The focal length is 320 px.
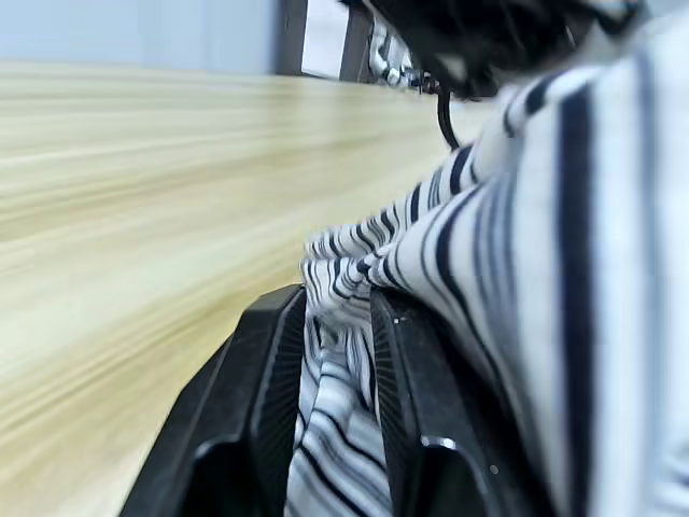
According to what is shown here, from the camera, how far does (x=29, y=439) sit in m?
0.110

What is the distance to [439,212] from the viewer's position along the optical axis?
6.8 cm

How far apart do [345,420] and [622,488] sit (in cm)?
8.7

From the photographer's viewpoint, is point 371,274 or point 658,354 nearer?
point 658,354

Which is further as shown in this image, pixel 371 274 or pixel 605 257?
pixel 371 274

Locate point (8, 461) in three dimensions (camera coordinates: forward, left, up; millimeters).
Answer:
(103, 111, -61)

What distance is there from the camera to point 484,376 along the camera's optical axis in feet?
0.192

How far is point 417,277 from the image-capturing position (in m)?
0.069

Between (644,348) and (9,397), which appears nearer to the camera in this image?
(644,348)

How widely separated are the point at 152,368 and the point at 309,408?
0.073 metres

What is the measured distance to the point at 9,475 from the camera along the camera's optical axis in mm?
100

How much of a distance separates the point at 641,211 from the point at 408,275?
0.039 meters

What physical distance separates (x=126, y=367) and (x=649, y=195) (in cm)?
17.3

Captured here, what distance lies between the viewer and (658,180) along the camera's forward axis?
4.6cm

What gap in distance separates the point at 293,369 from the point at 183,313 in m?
0.119

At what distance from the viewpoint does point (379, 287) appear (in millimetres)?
89

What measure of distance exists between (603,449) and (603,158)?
0.042m

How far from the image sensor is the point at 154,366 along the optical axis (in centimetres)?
14.2

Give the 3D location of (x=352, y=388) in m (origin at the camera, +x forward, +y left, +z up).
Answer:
(0.126, -0.002, -0.043)

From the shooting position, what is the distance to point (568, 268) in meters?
0.049

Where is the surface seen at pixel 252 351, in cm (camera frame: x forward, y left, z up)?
(6.3, 1.8, -1.4)
